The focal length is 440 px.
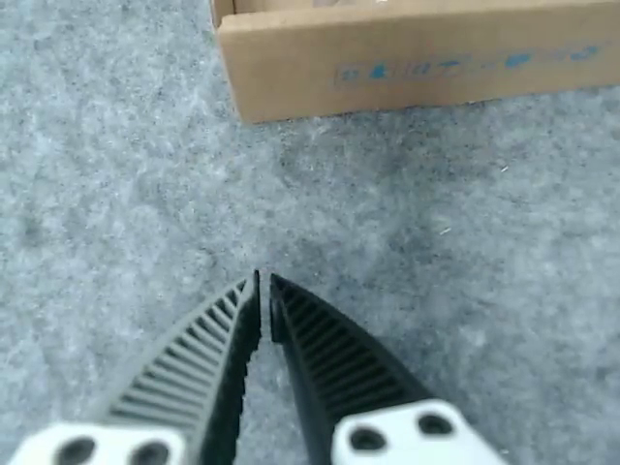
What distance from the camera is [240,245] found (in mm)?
161

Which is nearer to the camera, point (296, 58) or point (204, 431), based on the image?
point (204, 431)

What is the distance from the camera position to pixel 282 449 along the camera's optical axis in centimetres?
14.9

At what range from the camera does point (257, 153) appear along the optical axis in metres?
0.167

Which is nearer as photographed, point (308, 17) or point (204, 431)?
point (204, 431)

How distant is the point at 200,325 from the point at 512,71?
0.454 feet

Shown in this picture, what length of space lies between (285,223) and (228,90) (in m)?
0.059

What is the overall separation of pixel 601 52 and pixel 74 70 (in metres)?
0.198

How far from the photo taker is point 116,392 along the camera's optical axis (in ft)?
0.285

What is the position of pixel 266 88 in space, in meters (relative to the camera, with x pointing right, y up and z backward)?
(-0.015, 0.052, -0.155)

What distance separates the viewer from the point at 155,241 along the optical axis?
16.3cm

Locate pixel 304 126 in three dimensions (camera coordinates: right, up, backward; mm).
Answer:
(-2, 43, -169)

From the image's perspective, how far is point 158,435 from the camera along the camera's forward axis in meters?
0.072

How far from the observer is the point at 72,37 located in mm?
180

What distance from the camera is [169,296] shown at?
0.520 feet

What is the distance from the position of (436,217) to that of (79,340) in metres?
0.136

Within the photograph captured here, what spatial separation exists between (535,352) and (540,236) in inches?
1.58

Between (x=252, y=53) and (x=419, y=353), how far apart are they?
114 millimetres

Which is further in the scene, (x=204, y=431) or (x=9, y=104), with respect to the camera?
(x=9, y=104)

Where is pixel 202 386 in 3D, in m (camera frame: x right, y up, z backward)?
(-0.021, -0.030, -0.088)

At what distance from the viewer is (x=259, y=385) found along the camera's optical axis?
0.500 feet
